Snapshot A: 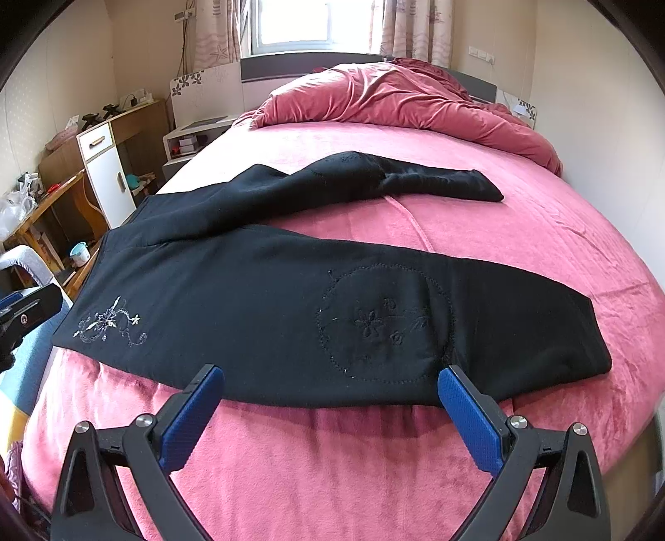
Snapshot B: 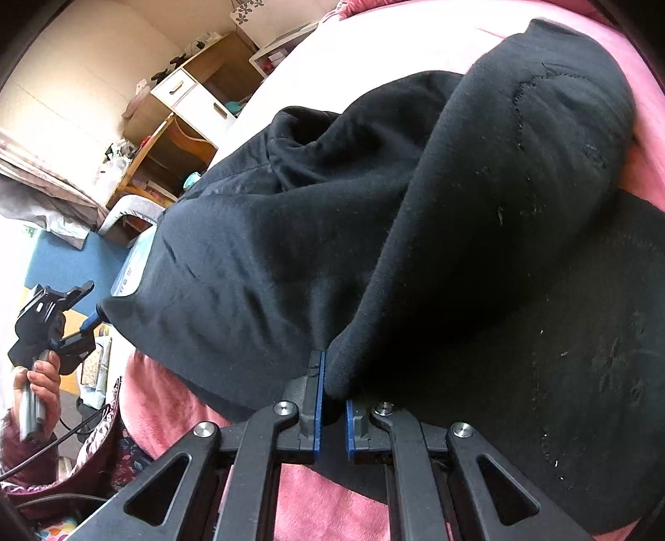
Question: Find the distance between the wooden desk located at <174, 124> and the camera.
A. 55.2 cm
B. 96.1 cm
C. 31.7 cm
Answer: B

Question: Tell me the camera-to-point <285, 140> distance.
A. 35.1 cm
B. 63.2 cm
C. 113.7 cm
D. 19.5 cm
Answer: D

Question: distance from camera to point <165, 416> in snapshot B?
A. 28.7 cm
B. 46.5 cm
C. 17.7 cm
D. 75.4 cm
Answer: C

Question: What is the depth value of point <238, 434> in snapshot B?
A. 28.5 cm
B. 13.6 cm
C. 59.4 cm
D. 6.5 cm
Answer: D

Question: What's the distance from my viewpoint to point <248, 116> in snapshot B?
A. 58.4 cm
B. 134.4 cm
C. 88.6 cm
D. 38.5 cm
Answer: D

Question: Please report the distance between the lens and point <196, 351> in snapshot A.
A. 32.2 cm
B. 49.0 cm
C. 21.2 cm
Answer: C

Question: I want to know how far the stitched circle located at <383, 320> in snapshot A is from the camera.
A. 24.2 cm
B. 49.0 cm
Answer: A

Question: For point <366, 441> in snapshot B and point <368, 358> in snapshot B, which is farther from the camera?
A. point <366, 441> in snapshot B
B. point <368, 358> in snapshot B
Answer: B

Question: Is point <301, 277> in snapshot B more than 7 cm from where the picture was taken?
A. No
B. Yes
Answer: B

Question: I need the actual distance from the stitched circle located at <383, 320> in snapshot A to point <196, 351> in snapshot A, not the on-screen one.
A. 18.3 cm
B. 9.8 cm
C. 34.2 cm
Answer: A

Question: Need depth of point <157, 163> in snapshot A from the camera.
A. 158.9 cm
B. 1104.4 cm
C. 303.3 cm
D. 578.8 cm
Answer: A

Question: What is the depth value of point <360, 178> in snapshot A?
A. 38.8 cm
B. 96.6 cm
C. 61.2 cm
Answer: A

